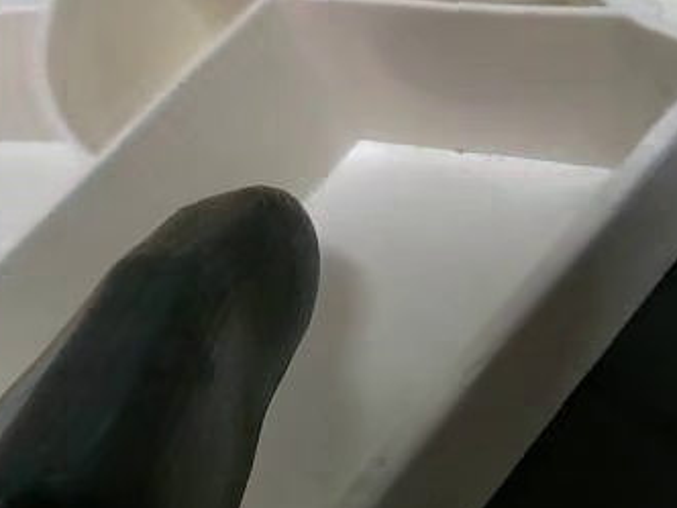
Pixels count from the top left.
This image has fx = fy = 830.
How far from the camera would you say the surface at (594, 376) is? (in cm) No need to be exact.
10 centimeters

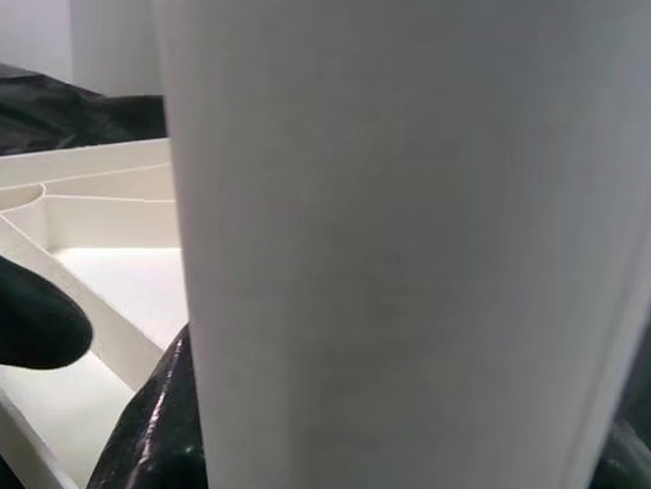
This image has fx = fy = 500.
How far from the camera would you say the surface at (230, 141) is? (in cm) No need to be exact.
5 centimeters

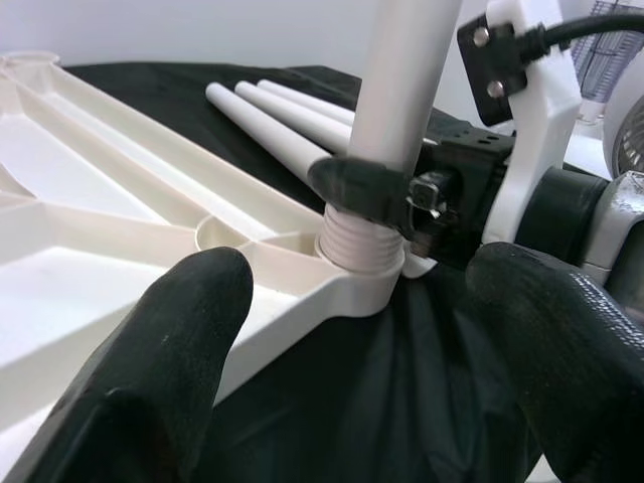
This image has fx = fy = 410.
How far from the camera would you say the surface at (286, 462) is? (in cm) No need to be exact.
16 centimeters

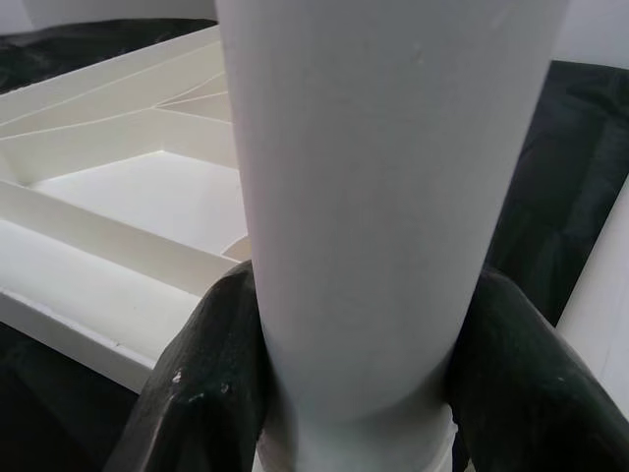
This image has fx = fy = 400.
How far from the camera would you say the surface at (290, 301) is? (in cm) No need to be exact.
6 centimeters

